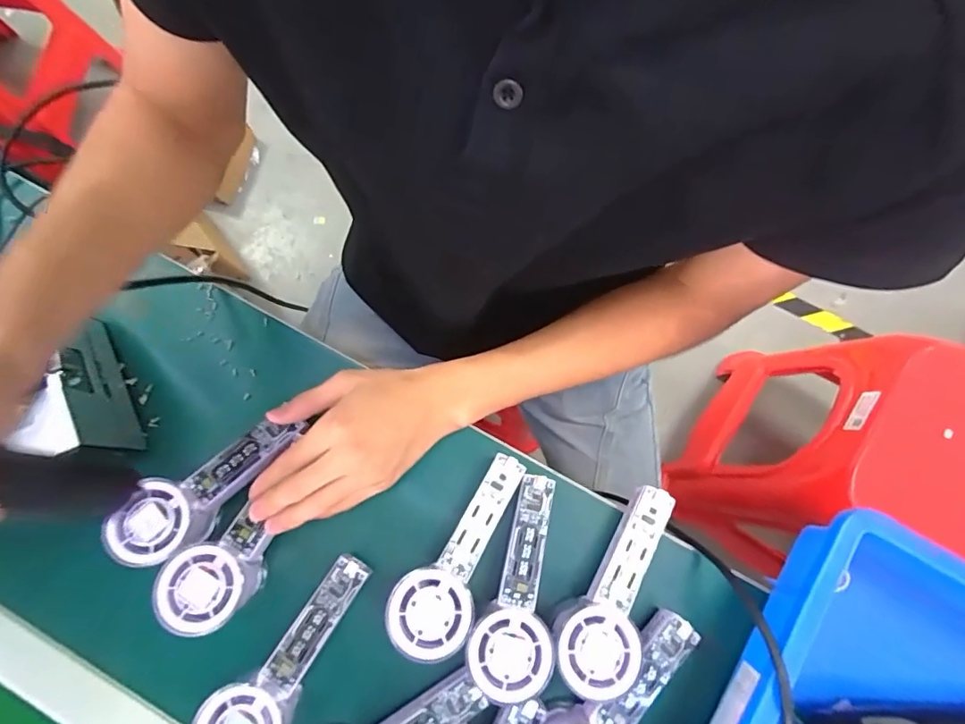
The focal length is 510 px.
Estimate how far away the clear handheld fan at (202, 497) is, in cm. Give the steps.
Edge pixels: (101, 541), (308, 425)
Real span ≈ 17.4 cm
Span in the image = √((308 - 101)² + (541 - 425)²) = 237 px
Distance from the camera = focal length · real span / span in the image = 510 · 17.4 / 237 = 37.4 cm
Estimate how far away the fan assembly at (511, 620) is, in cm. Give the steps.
Edge pixels: (525, 474), (525, 701)
Real span ≈ 16.5 cm
Span in the image = 701 - 474 = 227 px
Distance from the camera = focal length · real span / span in the image = 510 · 16.5 / 227 = 37.1 cm
